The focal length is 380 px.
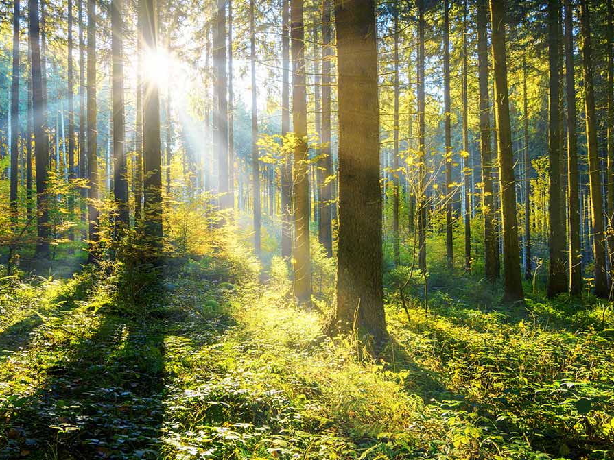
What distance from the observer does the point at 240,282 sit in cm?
1182

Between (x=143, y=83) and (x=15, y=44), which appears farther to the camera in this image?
(x=15, y=44)

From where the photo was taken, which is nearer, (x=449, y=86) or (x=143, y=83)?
(x=143, y=83)

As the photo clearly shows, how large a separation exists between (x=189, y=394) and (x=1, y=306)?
5.17 m

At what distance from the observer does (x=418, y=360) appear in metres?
5.10

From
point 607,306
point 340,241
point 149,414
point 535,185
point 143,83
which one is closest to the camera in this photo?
point 149,414

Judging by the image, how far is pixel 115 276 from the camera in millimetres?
8686

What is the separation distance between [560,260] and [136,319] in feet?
40.9

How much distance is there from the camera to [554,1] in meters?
12.0

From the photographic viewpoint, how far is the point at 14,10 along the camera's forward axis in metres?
15.7

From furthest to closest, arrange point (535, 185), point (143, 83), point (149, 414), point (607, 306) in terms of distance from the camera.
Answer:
point (535, 185) > point (143, 83) > point (607, 306) > point (149, 414)

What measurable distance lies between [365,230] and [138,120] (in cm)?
1596

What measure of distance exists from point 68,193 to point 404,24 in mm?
16377

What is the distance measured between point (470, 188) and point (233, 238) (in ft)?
103

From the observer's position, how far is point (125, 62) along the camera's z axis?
52.8 ft

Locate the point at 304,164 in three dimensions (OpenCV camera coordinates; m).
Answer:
(-0.05, -1.54, 8.82)

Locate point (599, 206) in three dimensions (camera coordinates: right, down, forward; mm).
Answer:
(9289, -761, 11709)

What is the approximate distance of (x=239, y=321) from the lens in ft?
24.2

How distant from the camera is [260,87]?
17.8 m

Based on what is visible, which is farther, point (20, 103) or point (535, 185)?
point (20, 103)

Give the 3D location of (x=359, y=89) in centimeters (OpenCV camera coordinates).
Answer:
(82, -217, 578)

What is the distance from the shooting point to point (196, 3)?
15.0 metres

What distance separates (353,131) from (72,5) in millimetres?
18625
